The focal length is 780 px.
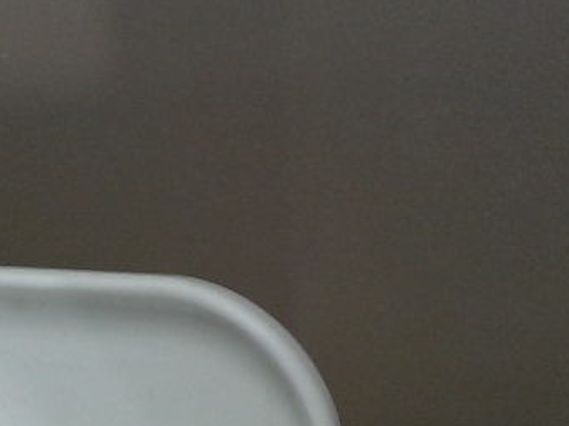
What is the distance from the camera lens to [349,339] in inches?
8.95

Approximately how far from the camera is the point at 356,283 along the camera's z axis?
22.6 cm

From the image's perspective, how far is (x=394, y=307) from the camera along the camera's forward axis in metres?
0.223

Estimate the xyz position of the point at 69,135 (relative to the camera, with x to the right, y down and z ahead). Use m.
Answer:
(-0.069, -0.025, 0.250)

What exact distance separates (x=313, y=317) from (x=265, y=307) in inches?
0.60

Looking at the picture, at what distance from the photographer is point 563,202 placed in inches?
8.28

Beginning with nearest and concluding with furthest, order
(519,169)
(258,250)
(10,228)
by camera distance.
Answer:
(519,169), (258,250), (10,228)

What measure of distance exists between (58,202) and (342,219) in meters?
0.094

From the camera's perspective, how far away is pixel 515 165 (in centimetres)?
21.3

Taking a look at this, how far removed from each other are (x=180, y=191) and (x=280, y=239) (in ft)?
0.115

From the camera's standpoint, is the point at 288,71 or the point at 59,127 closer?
the point at 288,71

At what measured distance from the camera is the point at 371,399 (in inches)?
8.94

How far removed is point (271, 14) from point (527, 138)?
0.264ft

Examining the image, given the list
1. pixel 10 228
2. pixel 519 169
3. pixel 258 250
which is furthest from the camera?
pixel 10 228

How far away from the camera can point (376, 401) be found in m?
0.227

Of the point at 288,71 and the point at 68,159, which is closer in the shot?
the point at 288,71

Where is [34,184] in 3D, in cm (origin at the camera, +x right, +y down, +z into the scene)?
(-8.2, -0.9, 25.5)

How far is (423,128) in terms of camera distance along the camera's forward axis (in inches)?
8.62

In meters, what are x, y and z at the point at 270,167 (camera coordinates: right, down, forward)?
(-0.004, -0.013, 0.231)

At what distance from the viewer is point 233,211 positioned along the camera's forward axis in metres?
0.235

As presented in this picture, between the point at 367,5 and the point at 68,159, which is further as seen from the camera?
the point at 68,159

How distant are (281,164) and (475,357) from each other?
79mm

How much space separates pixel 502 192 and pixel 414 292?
3.7 centimetres
